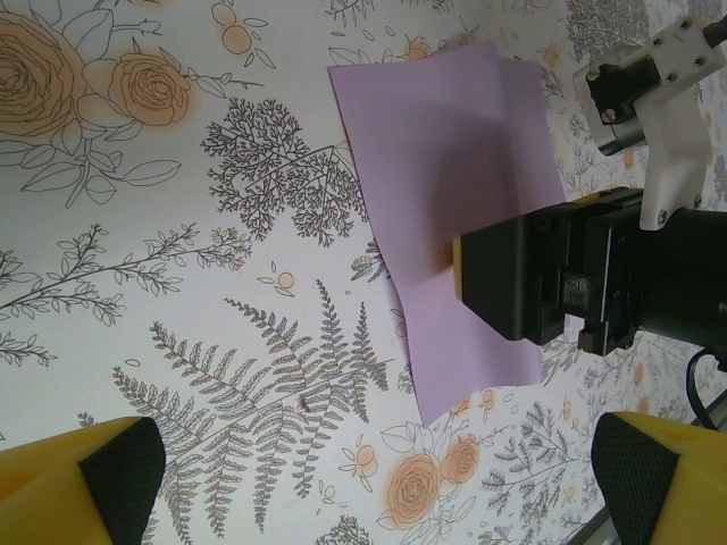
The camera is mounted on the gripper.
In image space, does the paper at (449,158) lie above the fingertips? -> Yes
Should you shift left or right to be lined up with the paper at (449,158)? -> Right
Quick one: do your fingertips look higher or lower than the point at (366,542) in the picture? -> Higher
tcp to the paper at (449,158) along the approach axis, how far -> 19.2 cm
